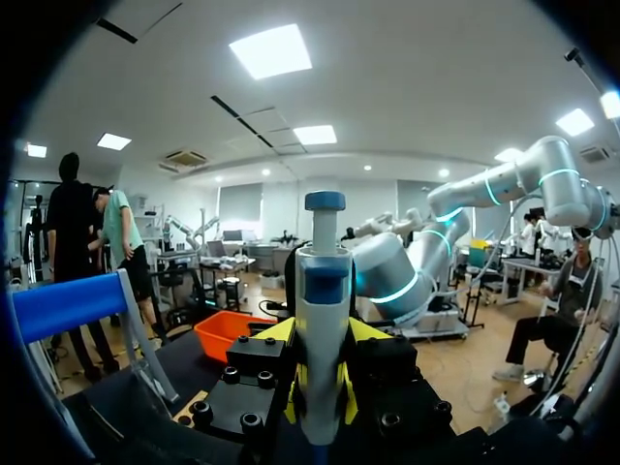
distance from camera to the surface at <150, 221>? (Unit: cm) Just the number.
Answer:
356.2
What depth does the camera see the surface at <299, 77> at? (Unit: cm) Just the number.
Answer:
154.8
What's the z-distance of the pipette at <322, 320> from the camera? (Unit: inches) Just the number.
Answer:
3.3
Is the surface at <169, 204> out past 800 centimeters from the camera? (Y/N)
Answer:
N.
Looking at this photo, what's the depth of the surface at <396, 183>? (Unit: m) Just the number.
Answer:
5.006
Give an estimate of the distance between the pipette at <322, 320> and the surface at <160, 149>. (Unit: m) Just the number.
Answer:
4.150
